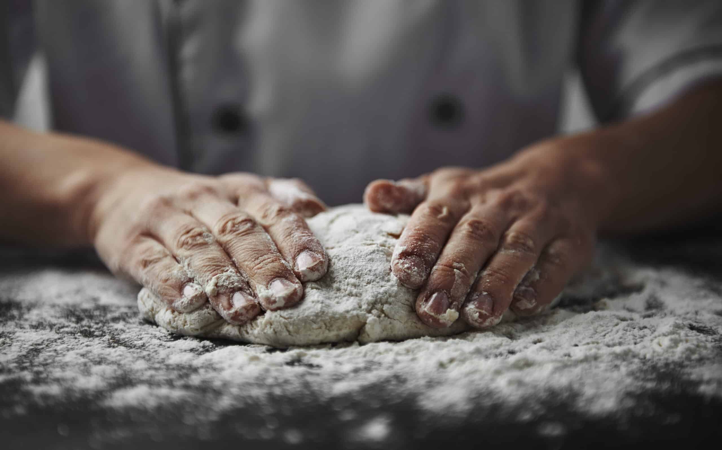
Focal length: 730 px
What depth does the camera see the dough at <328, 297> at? 37.1 centimetres
